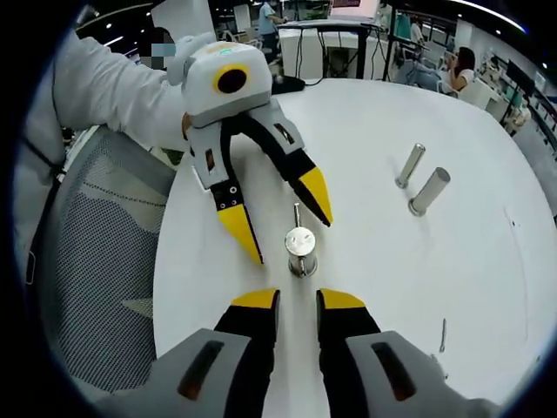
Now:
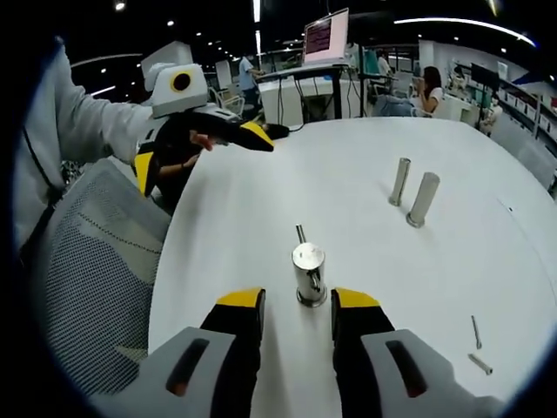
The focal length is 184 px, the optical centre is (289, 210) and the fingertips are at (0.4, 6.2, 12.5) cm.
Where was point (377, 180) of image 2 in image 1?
[388, 157]
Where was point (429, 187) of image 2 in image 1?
[437, 183]
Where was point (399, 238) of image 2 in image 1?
[397, 226]
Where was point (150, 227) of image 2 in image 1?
[152, 182]
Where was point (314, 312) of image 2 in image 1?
[302, 281]
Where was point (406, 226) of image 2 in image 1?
[406, 213]
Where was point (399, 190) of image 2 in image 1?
[407, 173]
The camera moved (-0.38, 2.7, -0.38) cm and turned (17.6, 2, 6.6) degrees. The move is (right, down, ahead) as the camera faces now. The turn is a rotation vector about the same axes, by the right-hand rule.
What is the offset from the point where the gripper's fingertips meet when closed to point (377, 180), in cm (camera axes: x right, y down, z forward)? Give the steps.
Same point in image 1: (388, 157)
Lens distortion: too large to triangulate
Depth ≈ 25.0 cm
Right of the camera ≈ 13.1 cm
Down from the camera ≈ -4.4 cm
From the fingertips = (right, down, depth) - fingertips = (13.1, -4.4, 25.0) - (0.4, 6.2, 12.5) = (12.7, -10.6, 12.5) cm
Is that point where the fingertips would close? no
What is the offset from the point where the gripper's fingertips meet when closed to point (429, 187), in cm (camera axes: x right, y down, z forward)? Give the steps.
Same point in image 1: (437, 183)
Lens distortion: too large to triangulate
Depth ≈ 14.5 cm
Right of the camera ≈ 14.1 cm
Down from the camera ≈ -2.3 cm
From the fingertips = (right, down, depth) - fingertips = (14.1, -2.3, 14.5) - (0.4, 6.2, 12.5) = (13.7, -8.5, 2.0) cm
Is that point where the fingertips would close? no
